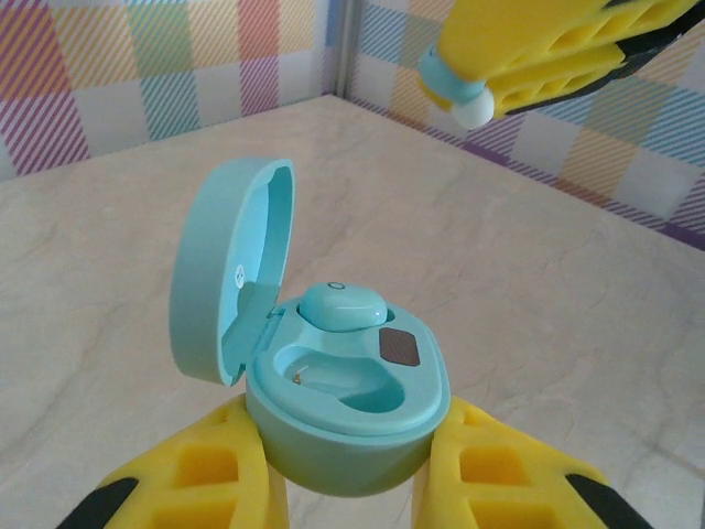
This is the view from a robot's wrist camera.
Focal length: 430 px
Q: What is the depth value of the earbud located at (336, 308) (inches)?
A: Depth: 3.9 in.
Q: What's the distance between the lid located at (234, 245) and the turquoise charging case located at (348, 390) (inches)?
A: Roughly 1.5 in in a straight line.
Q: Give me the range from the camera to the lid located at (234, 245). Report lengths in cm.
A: The lid located at (234, 245) sits about 6.1 cm away.
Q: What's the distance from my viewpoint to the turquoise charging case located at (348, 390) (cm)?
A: Maybe 8.2 cm.
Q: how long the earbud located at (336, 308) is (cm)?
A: around 2.1 cm
